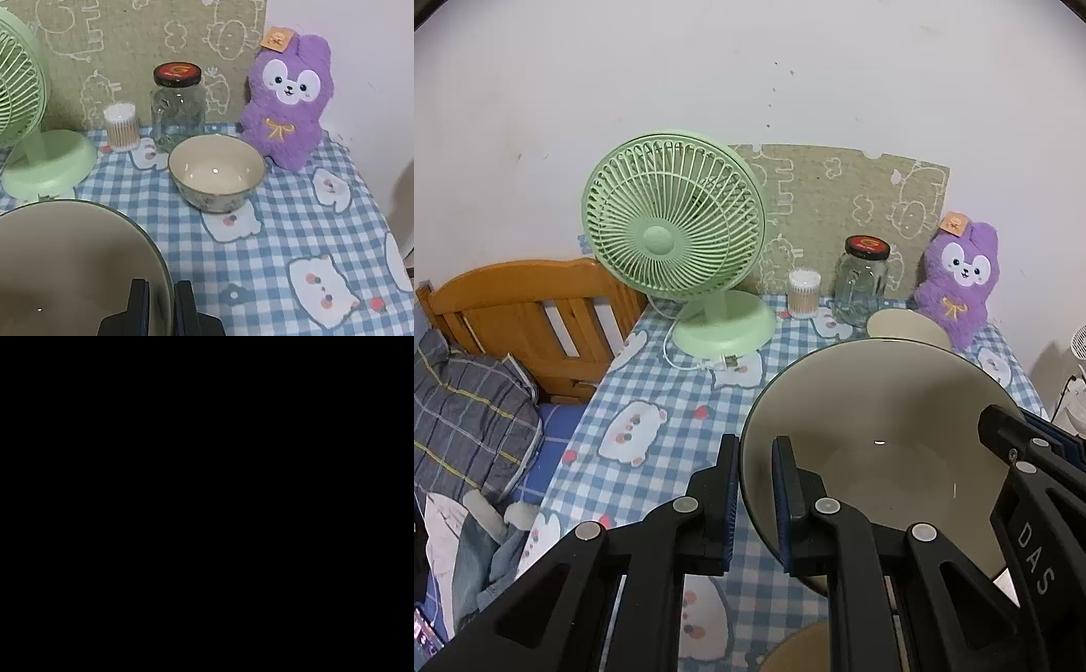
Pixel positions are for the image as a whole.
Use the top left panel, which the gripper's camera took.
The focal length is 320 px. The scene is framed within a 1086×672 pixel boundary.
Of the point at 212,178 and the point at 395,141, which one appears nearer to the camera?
the point at 212,178

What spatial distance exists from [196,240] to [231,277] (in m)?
0.070

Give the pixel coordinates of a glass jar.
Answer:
[176,103]

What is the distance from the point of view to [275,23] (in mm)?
484

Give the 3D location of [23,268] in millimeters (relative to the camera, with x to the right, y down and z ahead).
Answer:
(-95, 51, 139)

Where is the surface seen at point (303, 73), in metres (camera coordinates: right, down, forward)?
(0.150, -0.147, 0.459)

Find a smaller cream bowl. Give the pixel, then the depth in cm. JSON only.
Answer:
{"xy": [217, 171], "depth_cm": 45.6}

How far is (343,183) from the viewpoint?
1.580 ft

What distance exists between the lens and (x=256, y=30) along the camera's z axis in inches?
19.35

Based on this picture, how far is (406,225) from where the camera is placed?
0.881 m

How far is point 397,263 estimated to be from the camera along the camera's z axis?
1.237 ft

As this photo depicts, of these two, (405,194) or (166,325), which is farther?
(405,194)

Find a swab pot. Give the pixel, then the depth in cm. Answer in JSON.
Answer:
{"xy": [121, 124], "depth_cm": 49.2}

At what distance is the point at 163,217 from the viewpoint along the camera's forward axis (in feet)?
1.390

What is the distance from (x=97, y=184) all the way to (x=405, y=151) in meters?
0.703

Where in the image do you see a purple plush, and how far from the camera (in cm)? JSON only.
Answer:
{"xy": [286, 103], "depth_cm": 46.7}

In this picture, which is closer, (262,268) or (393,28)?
(262,268)

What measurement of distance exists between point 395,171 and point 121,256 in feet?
2.600

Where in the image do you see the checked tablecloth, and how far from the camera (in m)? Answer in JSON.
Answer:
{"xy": [290, 226], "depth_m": 0.425}

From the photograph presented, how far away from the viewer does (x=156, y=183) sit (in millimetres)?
471

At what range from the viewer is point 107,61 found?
0.500 m

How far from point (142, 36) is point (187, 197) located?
0.908ft
